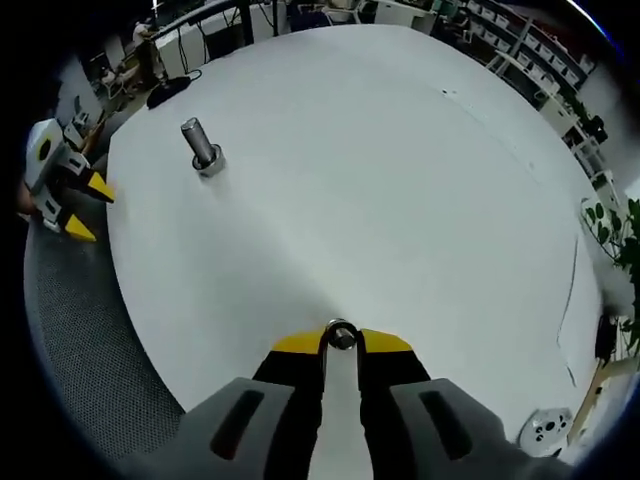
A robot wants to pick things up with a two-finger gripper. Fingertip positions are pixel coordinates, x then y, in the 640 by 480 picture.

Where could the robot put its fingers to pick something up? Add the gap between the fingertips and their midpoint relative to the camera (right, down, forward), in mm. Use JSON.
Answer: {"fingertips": [[181, 154], [219, 133]], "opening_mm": 45, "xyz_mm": [-131, -95, 166]}

